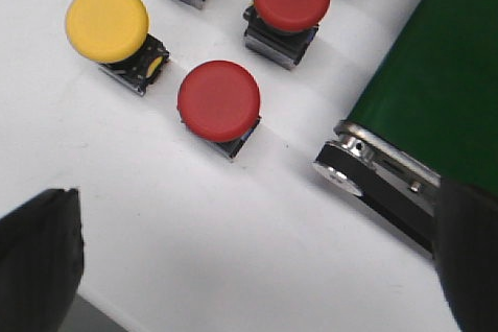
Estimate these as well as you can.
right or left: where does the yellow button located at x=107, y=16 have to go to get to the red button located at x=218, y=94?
right
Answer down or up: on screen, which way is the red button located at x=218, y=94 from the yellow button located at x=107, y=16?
down
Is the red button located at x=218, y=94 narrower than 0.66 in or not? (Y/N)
N.
